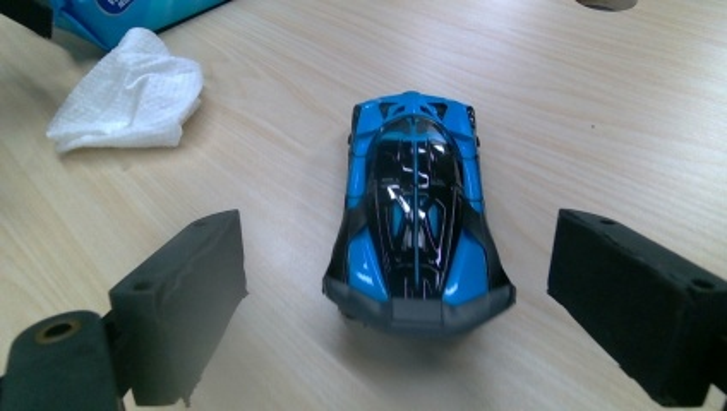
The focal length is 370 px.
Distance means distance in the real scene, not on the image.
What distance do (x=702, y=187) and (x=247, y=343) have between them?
0.23 metres

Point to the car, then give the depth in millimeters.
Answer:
(415, 223), 134 millimeters

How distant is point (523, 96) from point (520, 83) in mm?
14

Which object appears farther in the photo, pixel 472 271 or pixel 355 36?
pixel 355 36

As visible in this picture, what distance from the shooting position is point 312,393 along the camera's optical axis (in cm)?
14.4

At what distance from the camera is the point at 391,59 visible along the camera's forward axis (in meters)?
0.28

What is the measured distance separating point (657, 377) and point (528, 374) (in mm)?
86

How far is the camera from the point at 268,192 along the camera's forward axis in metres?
0.21

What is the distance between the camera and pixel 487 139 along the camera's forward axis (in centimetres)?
22.0

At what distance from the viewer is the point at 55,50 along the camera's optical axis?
0.32m

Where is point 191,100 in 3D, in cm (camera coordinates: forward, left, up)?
(23.0, 10.6, 6.5)

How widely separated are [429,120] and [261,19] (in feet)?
0.78

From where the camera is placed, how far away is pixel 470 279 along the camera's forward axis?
0.414 ft

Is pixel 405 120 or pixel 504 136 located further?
pixel 504 136

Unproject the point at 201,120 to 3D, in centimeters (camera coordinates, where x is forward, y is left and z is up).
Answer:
(24.7, 10.7, 5.6)

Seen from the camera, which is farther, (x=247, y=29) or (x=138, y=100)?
(x=247, y=29)

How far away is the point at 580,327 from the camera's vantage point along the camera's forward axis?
5.97 inches

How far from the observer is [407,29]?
0.30 metres
